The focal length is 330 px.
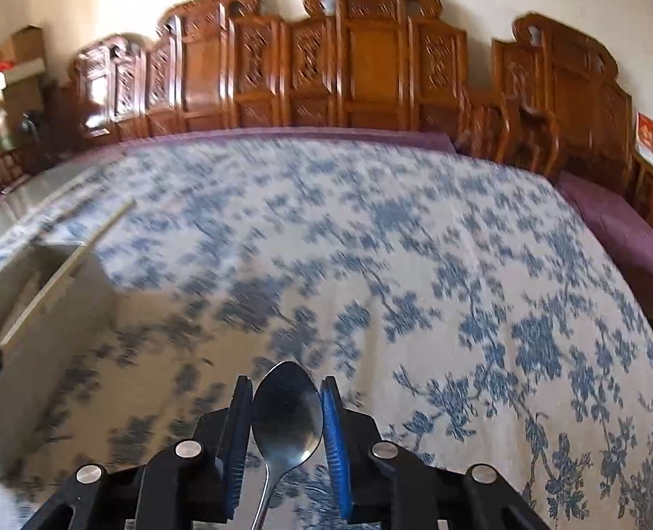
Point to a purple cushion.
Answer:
(619, 225)

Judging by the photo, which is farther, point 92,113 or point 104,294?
point 92,113

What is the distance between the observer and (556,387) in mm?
182

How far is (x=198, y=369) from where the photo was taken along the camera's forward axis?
19.6 cm

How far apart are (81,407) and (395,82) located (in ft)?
4.160

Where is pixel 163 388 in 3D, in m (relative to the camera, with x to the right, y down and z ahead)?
(-0.104, 0.078, 0.181)

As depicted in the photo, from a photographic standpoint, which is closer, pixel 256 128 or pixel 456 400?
pixel 456 400

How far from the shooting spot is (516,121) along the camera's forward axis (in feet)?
1.860

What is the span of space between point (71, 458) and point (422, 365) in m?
0.237

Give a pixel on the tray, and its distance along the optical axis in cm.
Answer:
[37, 331], 15.2 cm

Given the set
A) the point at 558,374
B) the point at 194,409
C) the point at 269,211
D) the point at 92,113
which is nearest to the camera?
the point at 194,409

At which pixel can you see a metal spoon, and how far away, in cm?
(288, 417), 10.3 cm

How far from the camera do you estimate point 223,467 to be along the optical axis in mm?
67

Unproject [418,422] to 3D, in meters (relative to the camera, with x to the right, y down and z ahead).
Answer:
(0.056, 0.088, 0.169)

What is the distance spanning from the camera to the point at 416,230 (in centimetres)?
34.1

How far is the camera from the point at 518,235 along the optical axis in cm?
34.8

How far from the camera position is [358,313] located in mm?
240

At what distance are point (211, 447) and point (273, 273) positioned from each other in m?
0.208

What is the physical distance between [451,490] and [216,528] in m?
0.122

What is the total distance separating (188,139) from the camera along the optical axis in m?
1.180
